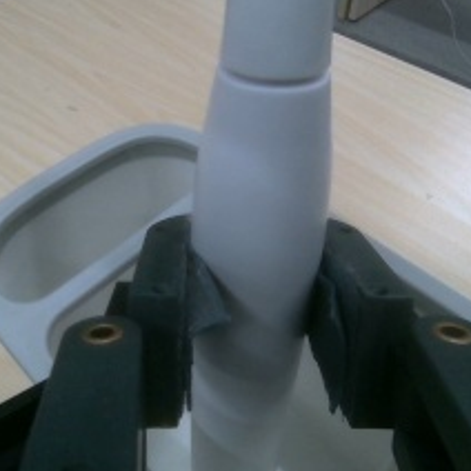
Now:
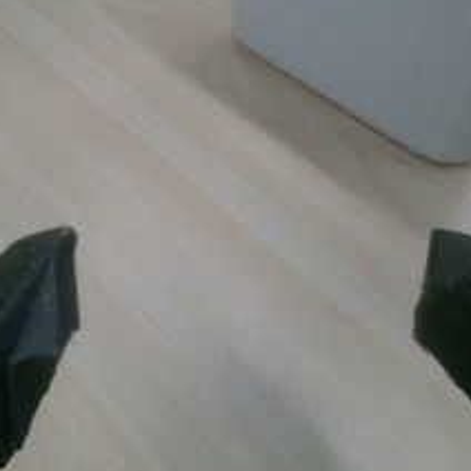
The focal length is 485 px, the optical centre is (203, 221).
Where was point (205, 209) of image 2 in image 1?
out of view
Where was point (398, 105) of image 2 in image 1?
out of view
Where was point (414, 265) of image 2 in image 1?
out of view
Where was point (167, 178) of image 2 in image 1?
out of view
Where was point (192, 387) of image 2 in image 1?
out of view
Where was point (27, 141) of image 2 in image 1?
out of view
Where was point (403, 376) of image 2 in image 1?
out of view
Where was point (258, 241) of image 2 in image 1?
out of view
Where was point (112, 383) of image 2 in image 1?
out of view
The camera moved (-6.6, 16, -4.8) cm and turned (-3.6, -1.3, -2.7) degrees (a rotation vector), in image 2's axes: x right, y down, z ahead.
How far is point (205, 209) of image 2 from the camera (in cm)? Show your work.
Same point in image 1: out of view, so can't triangulate
Depth ~ 19.3 cm
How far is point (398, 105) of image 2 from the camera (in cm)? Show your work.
Same point in image 1: out of view, so can't triangulate
Depth ~ 19.7 cm
